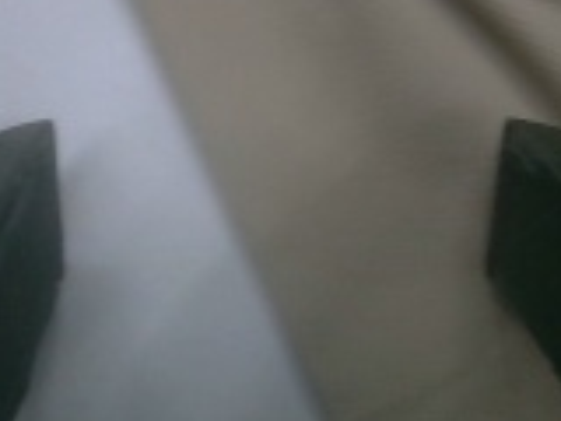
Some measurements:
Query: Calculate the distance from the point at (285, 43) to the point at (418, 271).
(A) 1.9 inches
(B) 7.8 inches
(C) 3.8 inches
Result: A
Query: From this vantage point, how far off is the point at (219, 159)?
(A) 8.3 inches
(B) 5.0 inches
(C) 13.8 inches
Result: B
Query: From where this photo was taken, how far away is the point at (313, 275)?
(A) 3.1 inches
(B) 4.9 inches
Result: B
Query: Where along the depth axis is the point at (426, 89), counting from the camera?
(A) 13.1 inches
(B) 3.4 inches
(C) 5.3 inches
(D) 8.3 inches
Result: C
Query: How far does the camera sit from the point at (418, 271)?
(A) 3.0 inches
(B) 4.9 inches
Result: B
